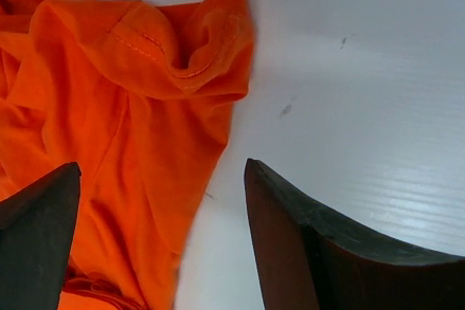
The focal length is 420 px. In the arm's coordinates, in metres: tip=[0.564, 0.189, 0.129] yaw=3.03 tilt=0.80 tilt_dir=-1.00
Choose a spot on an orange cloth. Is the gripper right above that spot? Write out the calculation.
Orange cloth: at (6, 41)
Spot straight below the gripper: (261, 108)
Offset right in the image ≈ -0.153 m
Offset up in the image ≈ 0.032 m
Image right, in the arm's axes = (cos(yaw), sin(yaw)) = (cos(3.03), sin(3.03)) = (-0.994, 0.111)
Image up, in the arm's axes = (-sin(yaw), cos(yaw)) = (-0.111, -0.994)
Move = offset right · image right + offset up · image up = -0.153 · (-0.994, 0.111) + 0.032 · (-0.111, -0.994) = (0.149, -0.049) m
Goal = tip + move = (0.564, 0.189) + (0.149, -0.049) = (0.713, 0.140) m
Distance to move = √(0.149² + (-0.049)²) = 0.157 m
Lined up (within 0.02 m)? 0.157 ≥ 0.02, so no
